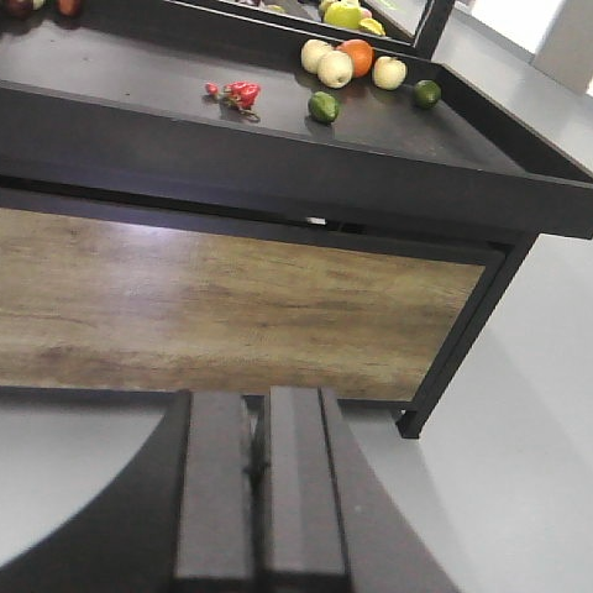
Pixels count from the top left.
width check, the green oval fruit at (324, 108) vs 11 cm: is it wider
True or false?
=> false
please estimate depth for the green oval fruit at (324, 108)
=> about 116.0 cm
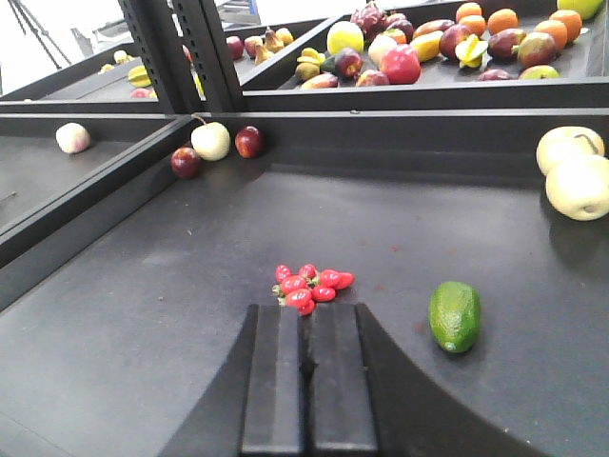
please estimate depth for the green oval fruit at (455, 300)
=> about 47.1 cm
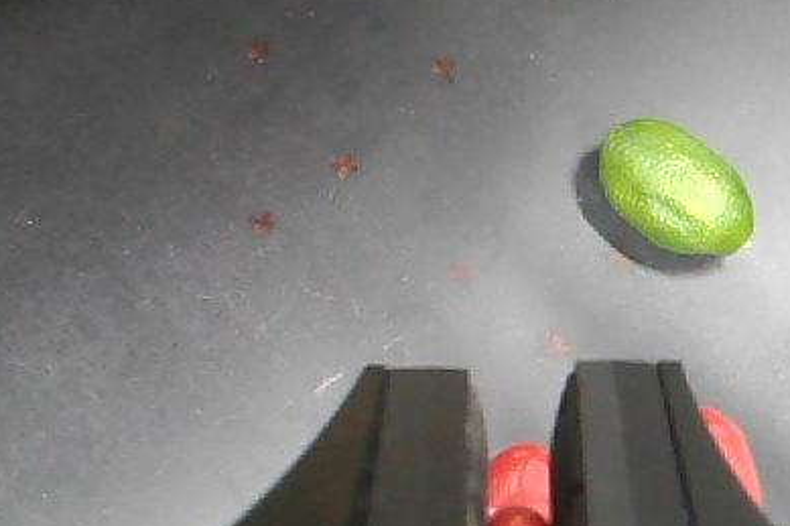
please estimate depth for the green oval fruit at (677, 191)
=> about 46.3 cm
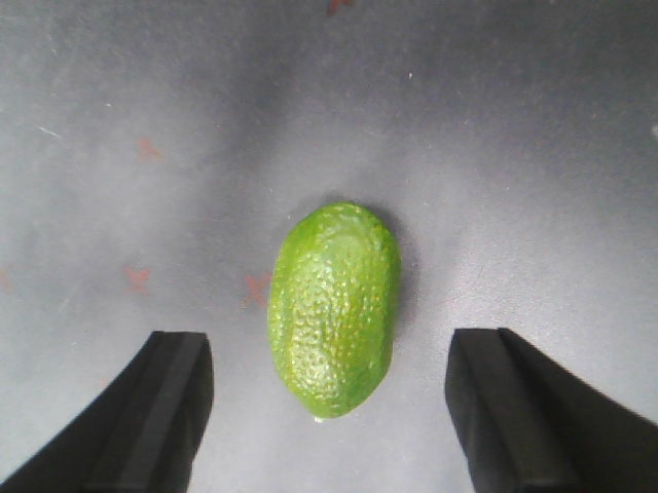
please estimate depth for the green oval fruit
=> about 18.0 cm
